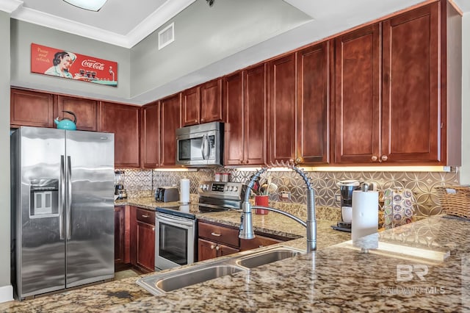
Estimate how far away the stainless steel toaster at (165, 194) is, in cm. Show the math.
Opposite edges: (154, 194), (179, 194)
True size ≈ 30.9 cm
Size in the image = 179 - 154 = 25 px
Focal length ≈ 310 px
Depth = focal length × true size / size in the image = 310 × 30.9 / 25 = 383.2 cm
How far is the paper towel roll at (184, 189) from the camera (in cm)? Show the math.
Opposite edges: (184, 178), (184, 204)
True size ≈ 31.2 cm
Size in the image = 204 - 178 = 26 px
Depth = focal length × true size / size in the image = 310 × 31.2 / 26 = 372.0 cm
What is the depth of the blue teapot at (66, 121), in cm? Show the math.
Opposite edges: (53, 120), (76, 120)
True size ≈ 25.8 cm
Size in the image = 76 - 53 = 23 px
Depth = focal length × true size / size in the image = 310 × 25.8 / 23 = 347.7 cm
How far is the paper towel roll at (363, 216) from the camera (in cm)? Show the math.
Opposite edges: (366, 191), (365, 249)
True size ≈ 30.1 cm
Size in the image = √((366 - 365)² + (249 - 191)²) = 58 px
Depth = focal length × true size / size in the image = 310 × 30.1 / 58 = 160.9 cm
